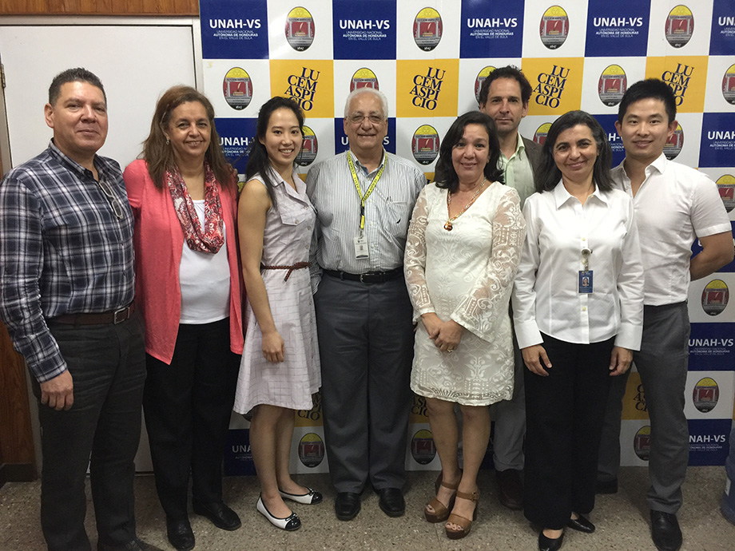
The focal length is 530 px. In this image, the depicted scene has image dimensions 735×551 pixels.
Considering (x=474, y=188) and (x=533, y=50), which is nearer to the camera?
(x=474, y=188)

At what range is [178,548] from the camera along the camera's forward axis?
227 cm

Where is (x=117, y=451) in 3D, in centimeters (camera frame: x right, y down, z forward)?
(-97, 68, 204)

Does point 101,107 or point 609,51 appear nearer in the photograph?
point 101,107

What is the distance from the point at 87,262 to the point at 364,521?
1652 millimetres

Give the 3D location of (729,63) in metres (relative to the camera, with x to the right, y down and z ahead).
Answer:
(1.83, -1.07, 2.67)

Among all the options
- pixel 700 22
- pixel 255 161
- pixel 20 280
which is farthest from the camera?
pixel 700 22

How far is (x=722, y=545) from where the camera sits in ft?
7.52

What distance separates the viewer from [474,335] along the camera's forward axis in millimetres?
2191

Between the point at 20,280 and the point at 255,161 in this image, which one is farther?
the point at 255,161

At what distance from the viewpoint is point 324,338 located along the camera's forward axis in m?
2.46

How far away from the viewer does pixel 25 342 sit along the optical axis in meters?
1.71

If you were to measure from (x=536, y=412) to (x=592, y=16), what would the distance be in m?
1.95

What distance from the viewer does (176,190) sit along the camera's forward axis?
210 centimetres

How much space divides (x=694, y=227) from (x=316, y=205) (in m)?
1.64

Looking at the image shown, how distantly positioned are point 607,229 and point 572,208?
0.15 meters

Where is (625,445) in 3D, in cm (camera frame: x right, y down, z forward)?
(143, 94, 294)

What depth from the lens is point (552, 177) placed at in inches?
84.3

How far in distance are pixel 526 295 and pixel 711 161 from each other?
4.78 feet

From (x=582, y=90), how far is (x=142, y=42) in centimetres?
219

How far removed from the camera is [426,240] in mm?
2273

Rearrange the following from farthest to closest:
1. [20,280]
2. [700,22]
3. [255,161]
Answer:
[700,22], [255,161], [20,280]

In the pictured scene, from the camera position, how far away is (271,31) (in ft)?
8.48
